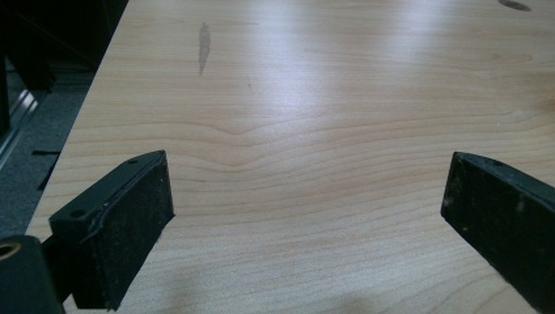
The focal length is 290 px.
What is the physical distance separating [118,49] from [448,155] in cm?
27.3

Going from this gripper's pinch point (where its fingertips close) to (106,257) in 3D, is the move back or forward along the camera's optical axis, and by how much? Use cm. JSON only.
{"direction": "back", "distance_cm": 5.0}

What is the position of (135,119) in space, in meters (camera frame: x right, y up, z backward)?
(-0.094, 0.025, -0.187)

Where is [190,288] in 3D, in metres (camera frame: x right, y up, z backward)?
(-0.038, -0.057, -0.123)

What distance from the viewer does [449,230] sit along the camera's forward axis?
0.506ft

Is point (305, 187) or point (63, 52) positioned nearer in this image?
point (305, 187)

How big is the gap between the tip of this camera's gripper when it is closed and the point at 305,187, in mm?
56

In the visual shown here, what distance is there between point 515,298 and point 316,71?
20.0cm

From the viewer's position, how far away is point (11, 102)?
1.29 m

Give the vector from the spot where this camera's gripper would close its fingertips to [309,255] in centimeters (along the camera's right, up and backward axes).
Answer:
(0.6, -4.6, -2.6)

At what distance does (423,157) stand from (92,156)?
0.680 feet

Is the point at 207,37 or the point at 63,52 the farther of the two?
the point at 63,52

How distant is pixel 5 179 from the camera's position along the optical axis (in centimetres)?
103.1

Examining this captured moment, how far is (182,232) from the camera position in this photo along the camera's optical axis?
13.9 cm

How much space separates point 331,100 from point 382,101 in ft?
0.14

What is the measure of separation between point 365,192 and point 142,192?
12.7 centimetres

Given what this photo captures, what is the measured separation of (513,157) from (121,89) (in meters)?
0.28

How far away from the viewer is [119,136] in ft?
0.57

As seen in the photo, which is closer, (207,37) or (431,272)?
(431,272)

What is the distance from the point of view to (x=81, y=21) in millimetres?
1295

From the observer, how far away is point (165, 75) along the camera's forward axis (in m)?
0.22

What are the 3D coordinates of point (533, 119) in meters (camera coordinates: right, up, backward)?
(0.212, 0.031, -0.234)

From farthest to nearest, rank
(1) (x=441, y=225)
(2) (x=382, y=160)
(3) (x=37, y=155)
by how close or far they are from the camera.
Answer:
(3) (x=37, y=155)
(2) (x=382, y=160)
(1) (x=441, y=225)

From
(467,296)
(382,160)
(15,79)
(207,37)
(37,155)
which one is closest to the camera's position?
(467,296)

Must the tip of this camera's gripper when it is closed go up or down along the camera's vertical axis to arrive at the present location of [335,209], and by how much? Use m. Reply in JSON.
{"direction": "down", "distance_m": 0.027}

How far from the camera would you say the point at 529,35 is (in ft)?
1.17

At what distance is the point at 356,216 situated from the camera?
0.509 ft
